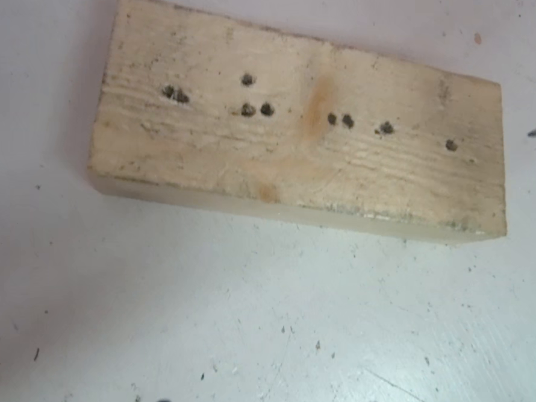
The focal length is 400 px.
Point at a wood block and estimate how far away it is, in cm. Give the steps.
Pixel: (295, 123)
Edge pixels: (100, 89), (505, 168)
Apparent size = sqrt((505 - 100)**2 + (168 - 89)**2) = 413 px
Physical size ~ 19.9 cm
Distance = focal length * physical size / apparent size = 400 * 19.9 / 413 = 19.3 cm
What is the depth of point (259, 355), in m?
0.202
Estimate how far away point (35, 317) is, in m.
0.182
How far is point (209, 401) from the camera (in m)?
0.192
